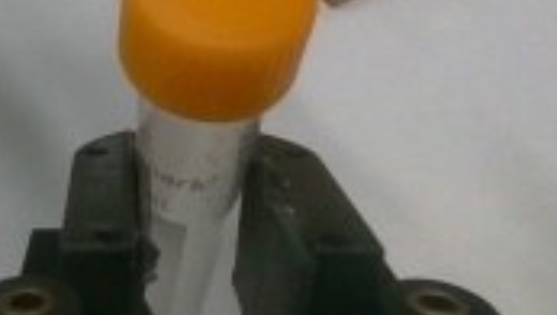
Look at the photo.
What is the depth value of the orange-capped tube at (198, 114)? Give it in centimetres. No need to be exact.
Maybe 6 cm.
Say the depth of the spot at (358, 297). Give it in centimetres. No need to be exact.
Looks like 8 cm.
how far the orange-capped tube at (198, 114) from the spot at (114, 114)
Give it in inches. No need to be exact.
I get 7 in.
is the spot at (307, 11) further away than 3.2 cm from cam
yes
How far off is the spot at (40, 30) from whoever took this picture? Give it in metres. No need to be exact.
Depth: 0.25 m.
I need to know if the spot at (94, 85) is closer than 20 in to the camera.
yes
